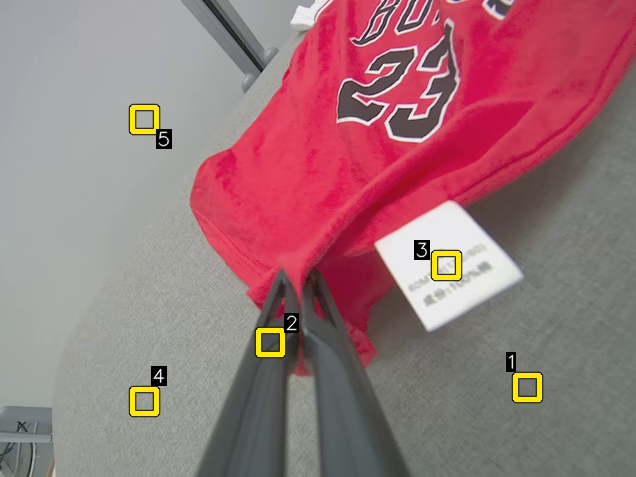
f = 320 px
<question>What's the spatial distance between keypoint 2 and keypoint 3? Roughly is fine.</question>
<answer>approx 5 centimeters</answer>
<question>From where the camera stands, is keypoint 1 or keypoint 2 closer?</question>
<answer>Keypoint 2 is closest.</answer>
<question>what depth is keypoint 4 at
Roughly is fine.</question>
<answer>Somewhere near 25 centimeters.</answer>
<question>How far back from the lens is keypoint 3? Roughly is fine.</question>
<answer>I'd say 9 centimeters.</answer>
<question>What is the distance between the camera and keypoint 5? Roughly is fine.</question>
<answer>It's 59 centimeters away.</answer>
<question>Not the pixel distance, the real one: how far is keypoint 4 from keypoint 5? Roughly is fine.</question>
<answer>Roughly 53 centimeters.</answer>
